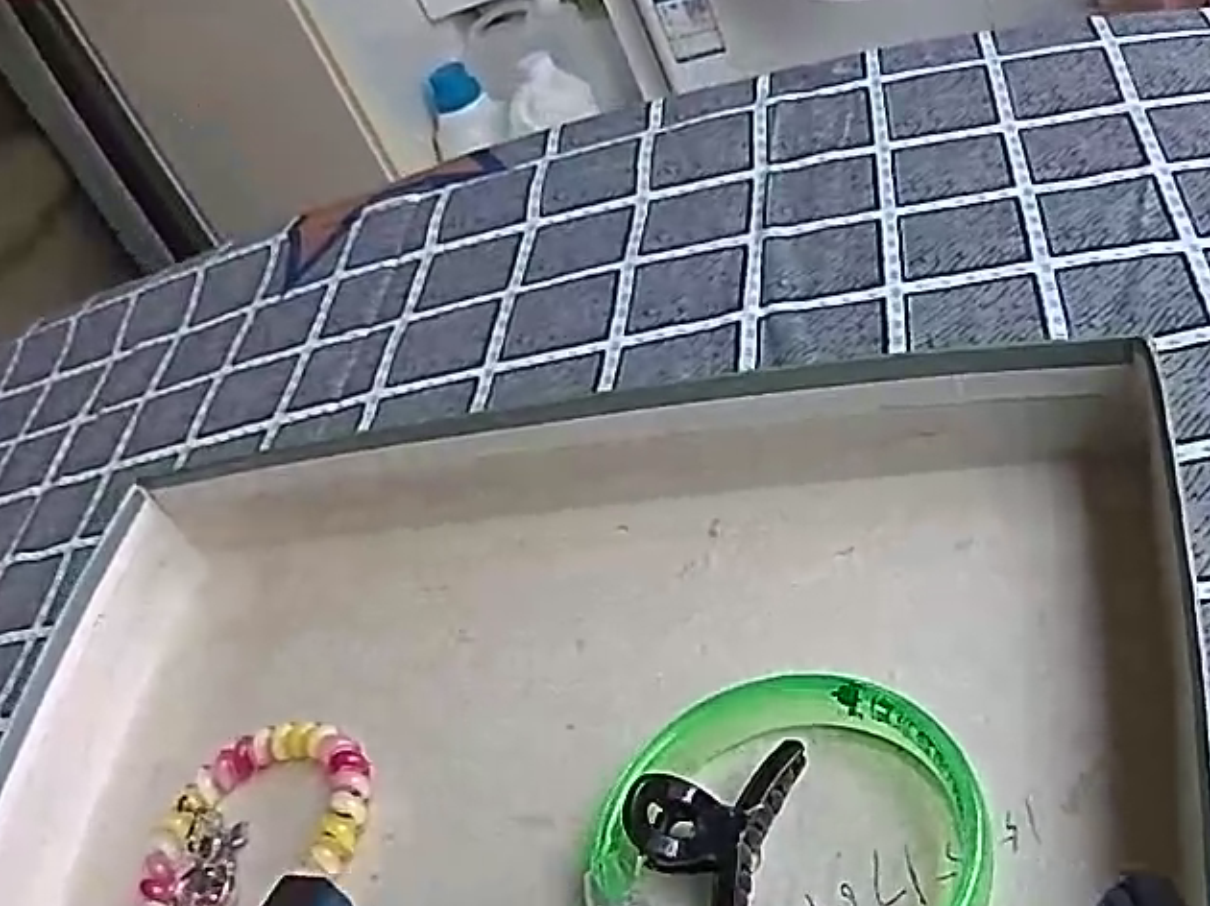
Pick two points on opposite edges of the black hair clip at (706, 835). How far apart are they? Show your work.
Actual size: about 2.6 cm
Endpoints: (624, 810), (760, 852)
Apparent size = sqrt((760 - 624)^2 + (852 - 810)^2) = 142 px
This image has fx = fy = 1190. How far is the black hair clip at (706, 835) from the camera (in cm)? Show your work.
Depth = focal length * actual size / apparent size = 1190 * 2.6 / 142 = 21.8 cm
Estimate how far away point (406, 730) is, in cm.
27.4
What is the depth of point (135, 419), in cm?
42.7
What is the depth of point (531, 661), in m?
0.275
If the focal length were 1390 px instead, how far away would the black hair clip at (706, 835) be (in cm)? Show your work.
Depth = focal length * actual size / apparent size = 1390 * 2.6 / 142 = 25.5 cm
